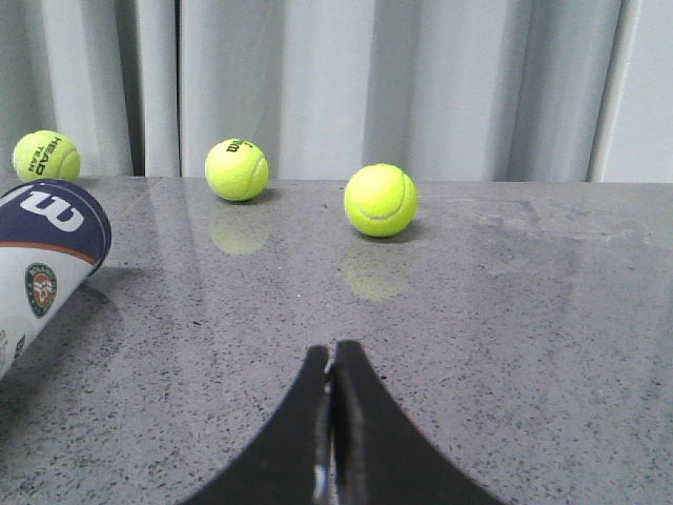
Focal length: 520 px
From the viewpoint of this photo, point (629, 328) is thirty-four centimetres away.
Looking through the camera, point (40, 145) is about fifty-six centimetres away.
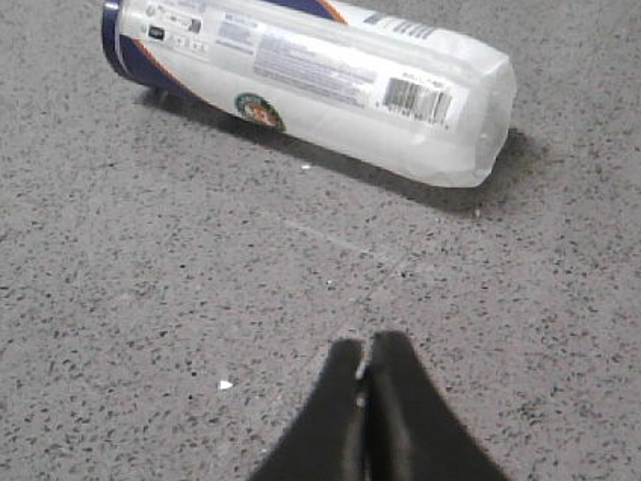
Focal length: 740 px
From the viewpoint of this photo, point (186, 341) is thirty-two centimetres away.
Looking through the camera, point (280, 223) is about thirty-six centimetres away.
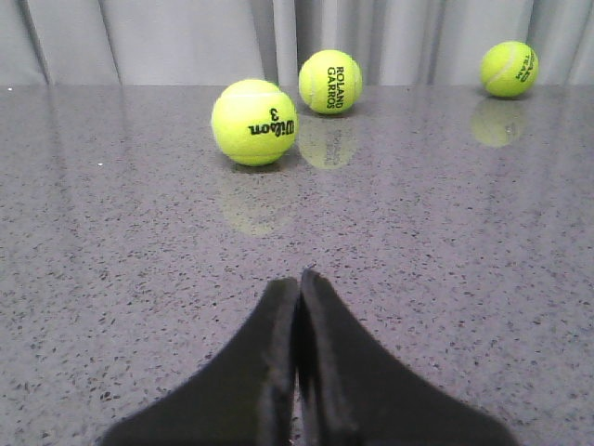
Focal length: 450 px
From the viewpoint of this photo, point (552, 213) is thirty-one centimetres away.
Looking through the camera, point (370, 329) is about twenty-one centimetres away.
